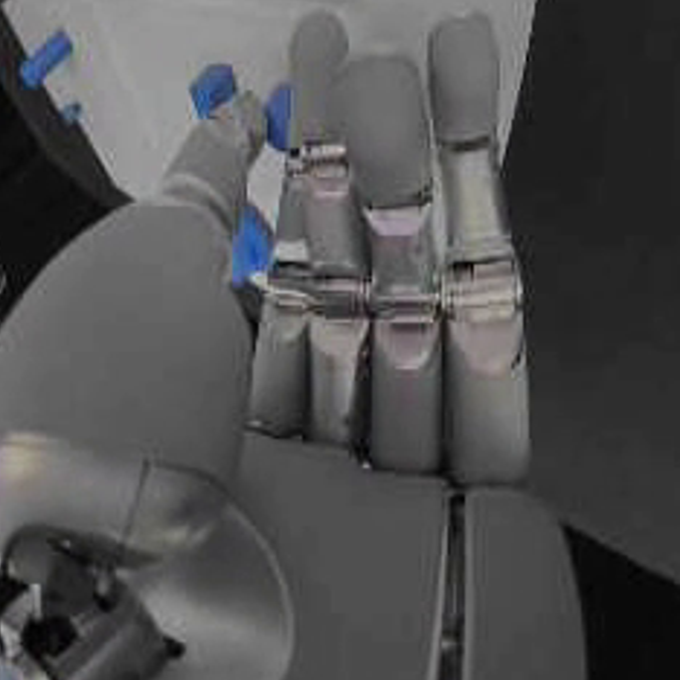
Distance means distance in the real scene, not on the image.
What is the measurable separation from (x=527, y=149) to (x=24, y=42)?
36.1 centimetres

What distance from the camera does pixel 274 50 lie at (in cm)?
12.5

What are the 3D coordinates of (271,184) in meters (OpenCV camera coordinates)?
(-0.035, -0.065, 0.197)

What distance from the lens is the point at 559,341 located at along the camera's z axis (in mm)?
178

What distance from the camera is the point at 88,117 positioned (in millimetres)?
245

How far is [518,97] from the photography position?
0.344 ft

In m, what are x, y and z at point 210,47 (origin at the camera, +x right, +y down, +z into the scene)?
(-0.052, -0.098, 0.139)

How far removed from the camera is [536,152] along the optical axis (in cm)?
11.5

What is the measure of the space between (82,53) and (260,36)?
0.488 ft

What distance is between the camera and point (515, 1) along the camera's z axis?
3.21 inches

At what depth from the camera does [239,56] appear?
0.442ft

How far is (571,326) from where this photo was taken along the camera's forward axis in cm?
16.6

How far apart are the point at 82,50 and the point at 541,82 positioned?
24.5 centimetres

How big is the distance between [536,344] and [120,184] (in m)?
0.394

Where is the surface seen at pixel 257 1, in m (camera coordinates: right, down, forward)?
(-0.025, -0.094, 0.113)

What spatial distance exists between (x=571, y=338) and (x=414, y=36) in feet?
0.427

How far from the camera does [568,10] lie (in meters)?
0.079
